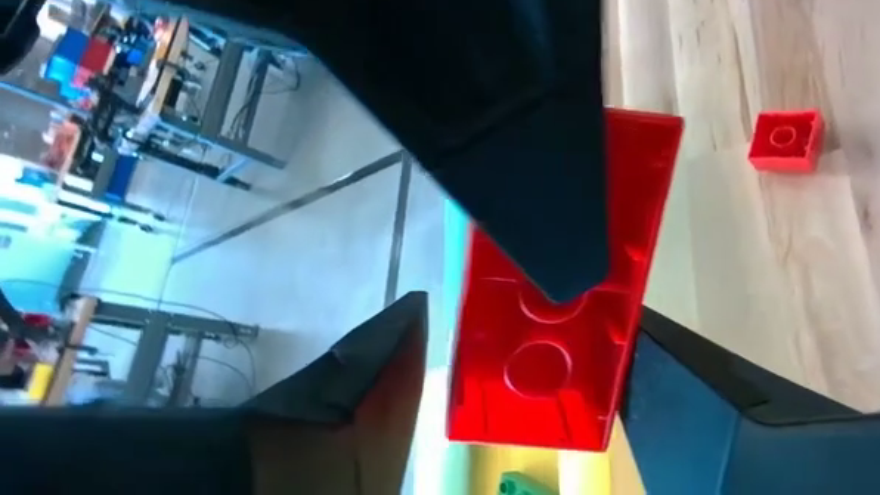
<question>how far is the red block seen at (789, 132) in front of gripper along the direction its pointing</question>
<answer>19 centimetres</answer>
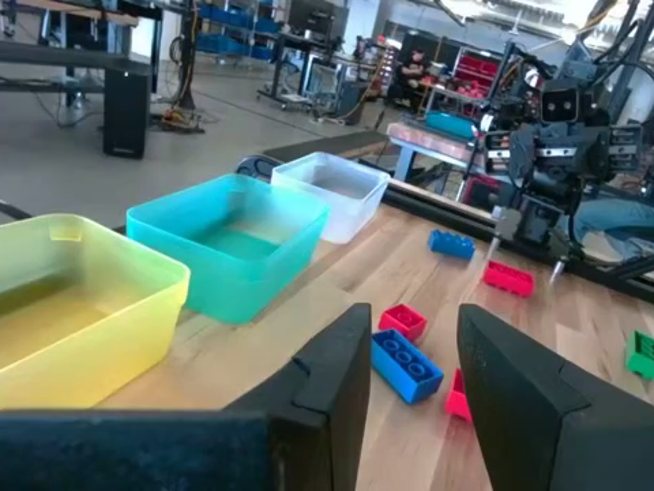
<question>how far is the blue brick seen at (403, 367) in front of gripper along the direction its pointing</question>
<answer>19 centimetres</answer>
